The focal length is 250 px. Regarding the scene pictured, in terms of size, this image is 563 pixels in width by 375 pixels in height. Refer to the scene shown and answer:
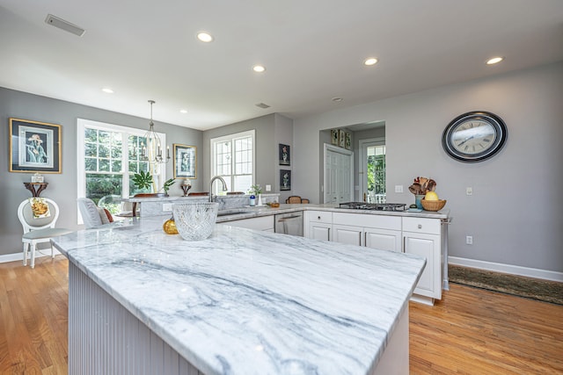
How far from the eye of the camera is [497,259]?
327cm

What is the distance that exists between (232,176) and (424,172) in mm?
3806

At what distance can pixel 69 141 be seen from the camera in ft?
14.1

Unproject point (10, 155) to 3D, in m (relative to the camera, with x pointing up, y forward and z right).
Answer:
(0.49, 3.74, -4.07)

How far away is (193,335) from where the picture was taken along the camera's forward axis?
429 millimetres

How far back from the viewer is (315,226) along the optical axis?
309 cm

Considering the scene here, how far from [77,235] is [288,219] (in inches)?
81.4

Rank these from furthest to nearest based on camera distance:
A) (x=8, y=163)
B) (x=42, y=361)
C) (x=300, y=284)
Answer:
(x=8, y=163), (x=42, y=361), (x=300, y=284)

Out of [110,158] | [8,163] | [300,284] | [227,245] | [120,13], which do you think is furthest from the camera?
[110,158]

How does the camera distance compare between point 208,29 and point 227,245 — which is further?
point 208,29

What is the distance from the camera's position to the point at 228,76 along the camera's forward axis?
326 centimetres

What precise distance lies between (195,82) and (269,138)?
182 cm

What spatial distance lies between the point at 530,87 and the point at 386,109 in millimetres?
1717

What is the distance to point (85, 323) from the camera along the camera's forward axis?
103 centimetres

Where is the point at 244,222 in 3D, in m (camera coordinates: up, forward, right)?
(-0.36, 2.52, -0.38)

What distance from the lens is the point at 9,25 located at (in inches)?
88.0

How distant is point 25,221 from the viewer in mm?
3652

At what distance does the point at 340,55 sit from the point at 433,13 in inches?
36.0

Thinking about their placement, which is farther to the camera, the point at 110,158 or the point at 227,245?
the point at 110,158

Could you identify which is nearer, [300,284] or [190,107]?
[300,284]

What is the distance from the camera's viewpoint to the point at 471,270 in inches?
130

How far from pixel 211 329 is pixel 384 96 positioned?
14.3 feet

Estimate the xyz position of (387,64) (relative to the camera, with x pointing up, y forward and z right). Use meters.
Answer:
(1.46, 2.96, 1.26)
